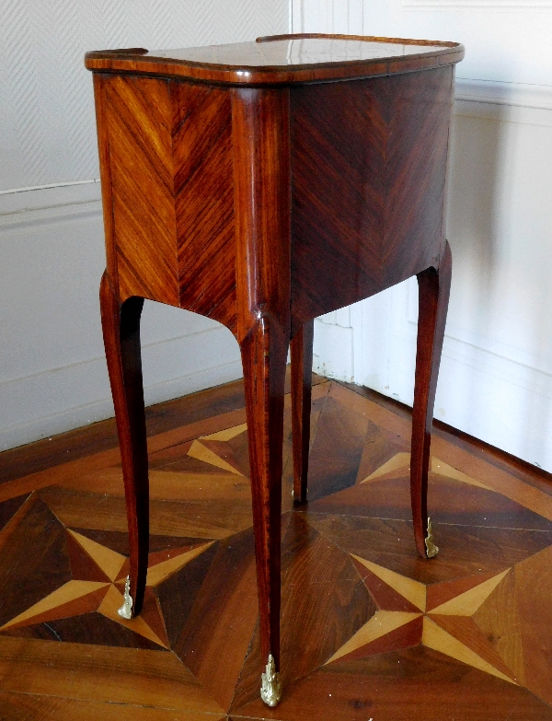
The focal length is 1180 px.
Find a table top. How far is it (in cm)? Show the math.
Location: (281, 59)
Edge pixels: (86, 64), (461, 53)
Size in pixels = √((461 - 86)² + (64 - 53)²) = 375 px
True size ≈ 42.5 cm
Distance from the camera = focal length · true size / size in pixels = 1180 · 42.5 / 375 = 133.7 cm
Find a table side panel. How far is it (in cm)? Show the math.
Location: (366, 186)
Edge pixels: (331, 309), (397, 75)
Size in pixels = √((397 - 331)² + (309 - 75)²) = 243 px
True size ≈ 28.1 cm
Distance from the camera = focal length · true size / size in pixels = 1180 · 28.1 / 243 = 136.5 cm
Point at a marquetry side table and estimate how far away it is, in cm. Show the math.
Location: (270, 238)
Edge pixels: (265, 698), (297, 35)
Size in pixels = √((297 - 265)² + (698 - 35)²) = 664 px
True size ≈ 75.6 cm
Distance from the camera = focal length · true size / size in pixels = 1180 · 75.6 / 664 = 134.3 cm
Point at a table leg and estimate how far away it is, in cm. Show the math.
Location: (266, 477)
Edge pixels: (263, 317), (271, 703)
Size in pixels = √((271 - 263)² + (703 - 317)²) = 386 px
True size ≈ 44.7 cm
Distance from the camera = focal length · true size / size in pixels = 1180 · 44.7 / 386 = 136.6 cm
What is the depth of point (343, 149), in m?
1.323
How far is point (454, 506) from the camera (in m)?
1.921
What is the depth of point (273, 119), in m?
1.238
